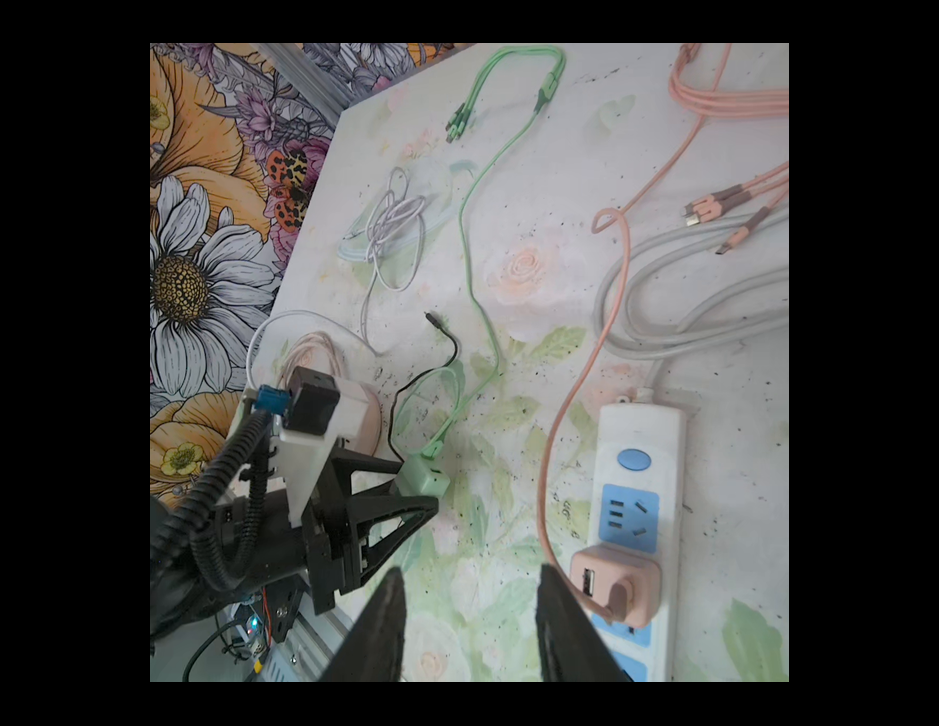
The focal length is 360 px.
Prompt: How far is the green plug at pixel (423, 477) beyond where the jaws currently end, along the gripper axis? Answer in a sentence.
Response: That'd be 6.5 in.

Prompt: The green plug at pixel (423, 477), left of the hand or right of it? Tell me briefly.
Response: Left!

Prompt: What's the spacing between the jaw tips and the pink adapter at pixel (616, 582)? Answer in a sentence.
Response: That's about 4.6 in.

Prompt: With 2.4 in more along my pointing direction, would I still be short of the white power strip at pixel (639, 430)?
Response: yes

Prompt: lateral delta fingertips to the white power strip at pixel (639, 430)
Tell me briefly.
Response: Should be 4.5 in to the right.

